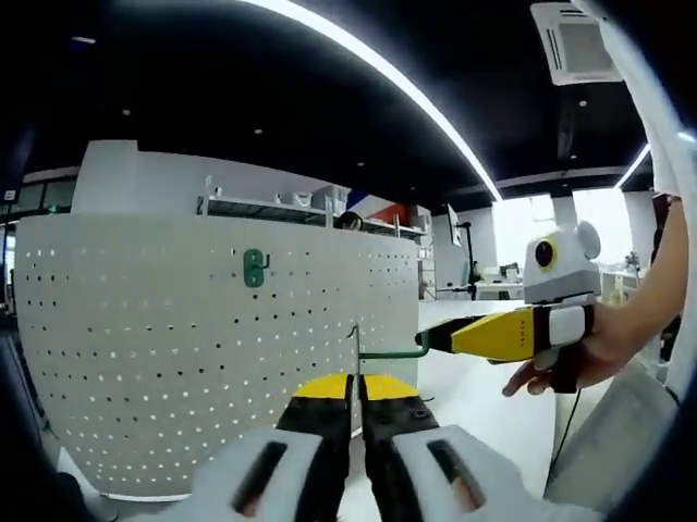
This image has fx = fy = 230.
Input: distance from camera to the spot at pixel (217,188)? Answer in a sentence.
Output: It's about 1.9 m away.
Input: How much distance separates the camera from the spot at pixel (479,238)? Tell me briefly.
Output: 4.9 m from the camera.
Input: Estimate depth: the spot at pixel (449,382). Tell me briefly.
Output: Estimated at 0.5 m.
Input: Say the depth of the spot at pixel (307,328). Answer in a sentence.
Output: That's 0.3 m.
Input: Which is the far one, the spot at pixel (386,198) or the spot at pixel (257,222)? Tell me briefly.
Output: Farther: the spot at pixel (386,198)
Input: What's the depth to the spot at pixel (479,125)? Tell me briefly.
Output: Roughly 2.3 m.
